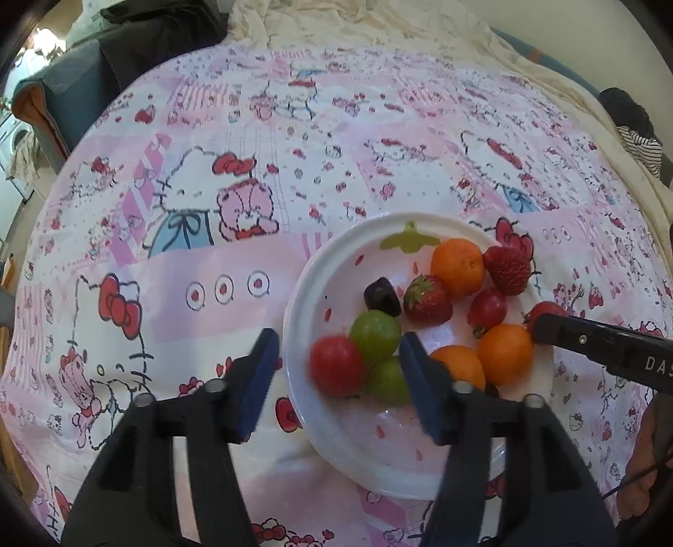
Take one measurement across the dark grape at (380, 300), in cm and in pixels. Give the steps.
Real size ≈ 2.0 cm
Endpoints: (367, 306), (396, 293)
Apparent size = sqrt((396 - 367)^2 + (306 - 293)^2) = 32 px
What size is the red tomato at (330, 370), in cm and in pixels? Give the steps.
Real size ≈ 2.9 cm
Endpoints: (312, 381), (360, 353)
Apparent size = sqrt((360 - 312)^2 + (381 - 353)^2) = 56 px
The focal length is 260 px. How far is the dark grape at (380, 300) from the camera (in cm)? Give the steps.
Distance = focal length * real size / apparent size = 260 * 2.0 / 32 = 16.2 cm
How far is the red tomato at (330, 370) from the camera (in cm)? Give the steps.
Distance = focal length * real size / apparent size = 260 * 2.9 / 56 = 13.5 cm
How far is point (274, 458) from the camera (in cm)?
11.0
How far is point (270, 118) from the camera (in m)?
0.252
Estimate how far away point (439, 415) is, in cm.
6.5
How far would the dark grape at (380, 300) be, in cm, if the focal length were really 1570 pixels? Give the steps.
Distance = focal length * real size / apparent size = 1570 * 2.0 / 32 = 98.1 cm
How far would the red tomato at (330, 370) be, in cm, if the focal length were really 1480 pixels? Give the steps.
Distance = focal length * real size / apparent size = 1480 * 2.9 / 56 = 76.6 cm
